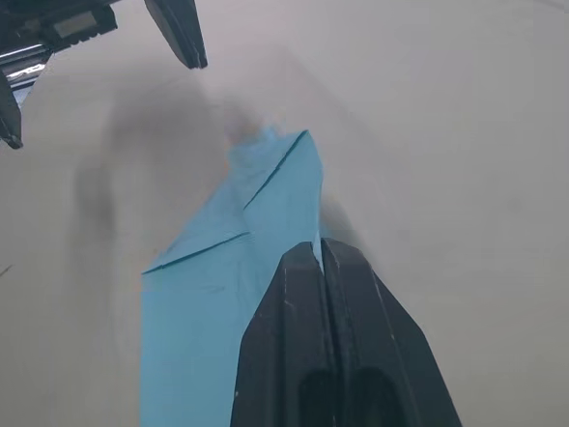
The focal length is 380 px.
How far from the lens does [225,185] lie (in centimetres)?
17.9

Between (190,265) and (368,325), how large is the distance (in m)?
0.101

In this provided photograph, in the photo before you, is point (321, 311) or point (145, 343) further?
point (145, 343)

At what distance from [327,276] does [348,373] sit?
2.0cm

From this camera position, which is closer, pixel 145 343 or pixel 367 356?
pixel 367 356

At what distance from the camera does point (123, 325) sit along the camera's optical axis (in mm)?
147

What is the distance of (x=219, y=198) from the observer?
0.171 m

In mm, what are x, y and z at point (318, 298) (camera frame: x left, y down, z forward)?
(-6, 15, 69)

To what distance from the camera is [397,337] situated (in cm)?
6.2

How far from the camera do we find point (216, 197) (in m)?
0.172

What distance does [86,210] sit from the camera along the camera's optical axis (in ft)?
0.659

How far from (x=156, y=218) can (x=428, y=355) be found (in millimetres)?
150

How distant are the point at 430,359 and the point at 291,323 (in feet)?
0.077

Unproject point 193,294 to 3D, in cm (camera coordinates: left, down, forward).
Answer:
(3.4, 3.0, 14.1)

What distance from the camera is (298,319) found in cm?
6.5

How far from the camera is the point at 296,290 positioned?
0.069 metres

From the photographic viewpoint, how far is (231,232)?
152mm

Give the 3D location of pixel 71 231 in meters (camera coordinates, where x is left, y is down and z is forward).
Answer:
(0.109, 0.009, 0.191)

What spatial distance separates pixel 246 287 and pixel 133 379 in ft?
0.166

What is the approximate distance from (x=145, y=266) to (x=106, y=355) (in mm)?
38

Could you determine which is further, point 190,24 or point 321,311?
point 190,24
